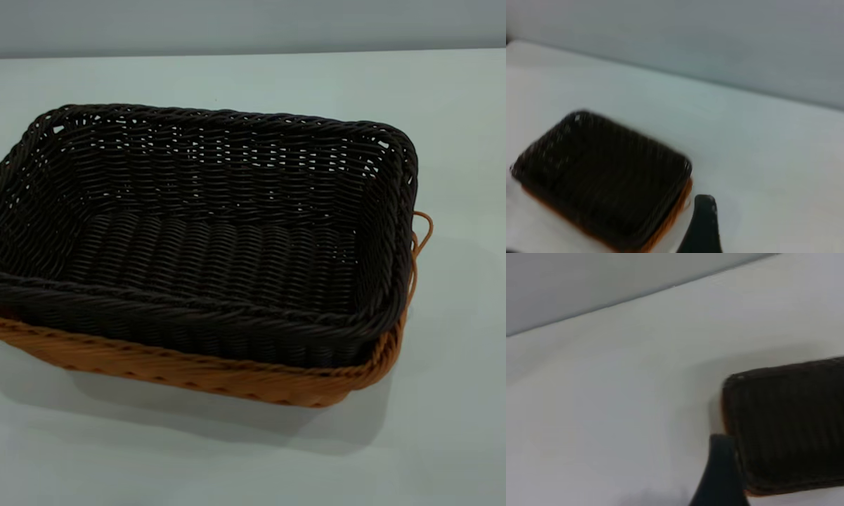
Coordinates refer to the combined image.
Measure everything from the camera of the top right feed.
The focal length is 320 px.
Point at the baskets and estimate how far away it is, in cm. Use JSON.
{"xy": [601, 179], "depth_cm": 69.1}
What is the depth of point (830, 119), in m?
0.777
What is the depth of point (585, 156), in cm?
73.0
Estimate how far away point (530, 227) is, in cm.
66.3
